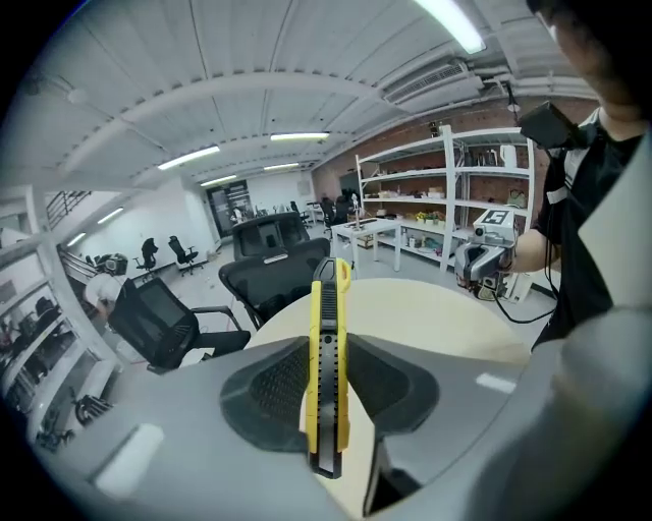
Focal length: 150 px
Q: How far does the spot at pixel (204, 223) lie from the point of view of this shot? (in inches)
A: 176.3
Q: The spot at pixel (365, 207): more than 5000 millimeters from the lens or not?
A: no
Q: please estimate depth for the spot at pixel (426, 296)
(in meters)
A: 0.622
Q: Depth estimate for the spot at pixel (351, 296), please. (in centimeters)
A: 71.8
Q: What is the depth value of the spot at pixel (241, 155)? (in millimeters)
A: 3535
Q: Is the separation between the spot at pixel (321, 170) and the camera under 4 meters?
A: no
